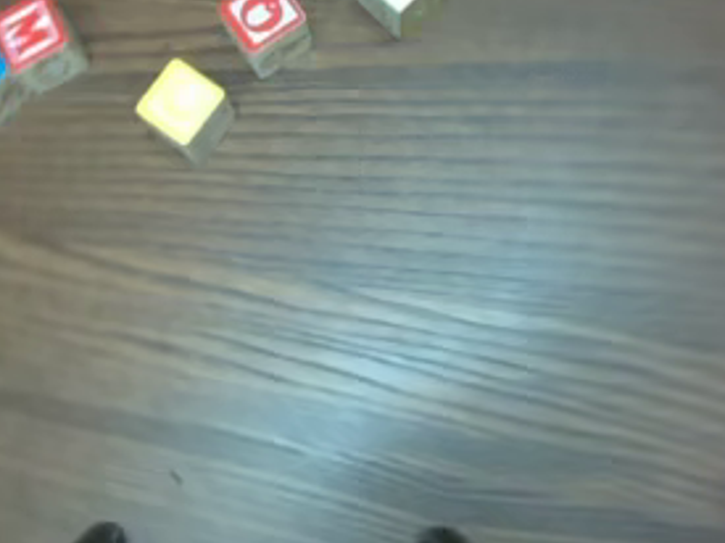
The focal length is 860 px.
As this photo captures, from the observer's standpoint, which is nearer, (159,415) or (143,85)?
(159,415)

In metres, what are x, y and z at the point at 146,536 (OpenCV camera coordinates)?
(-0.096, 0.117, 0.372)

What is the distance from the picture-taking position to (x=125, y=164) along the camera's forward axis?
15.71 inches

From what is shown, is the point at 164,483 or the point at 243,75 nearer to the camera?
the point at 164,483

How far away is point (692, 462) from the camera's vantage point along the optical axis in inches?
14.46

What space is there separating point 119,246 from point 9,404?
0.090 meters

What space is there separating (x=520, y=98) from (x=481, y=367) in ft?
0.401

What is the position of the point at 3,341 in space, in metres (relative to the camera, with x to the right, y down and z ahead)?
(-0.170, 0.033, 0.389)

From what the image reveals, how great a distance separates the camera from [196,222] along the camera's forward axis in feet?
1.290

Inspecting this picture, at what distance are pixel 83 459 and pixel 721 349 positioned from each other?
28.0 centimetres

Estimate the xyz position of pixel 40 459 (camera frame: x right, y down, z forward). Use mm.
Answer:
(-148, 87, 379)

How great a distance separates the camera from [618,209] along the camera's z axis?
0.385 m

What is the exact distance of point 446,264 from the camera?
0.385 m

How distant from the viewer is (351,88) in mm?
400

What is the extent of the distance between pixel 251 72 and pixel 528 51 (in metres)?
0.128

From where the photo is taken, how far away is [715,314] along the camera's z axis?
376mm

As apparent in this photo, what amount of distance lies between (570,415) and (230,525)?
0.502 ft

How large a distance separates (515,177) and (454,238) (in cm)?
3.8

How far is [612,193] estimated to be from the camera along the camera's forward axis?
1.267 ft

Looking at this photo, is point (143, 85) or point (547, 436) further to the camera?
point (143, 85)

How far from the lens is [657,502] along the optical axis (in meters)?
0.365
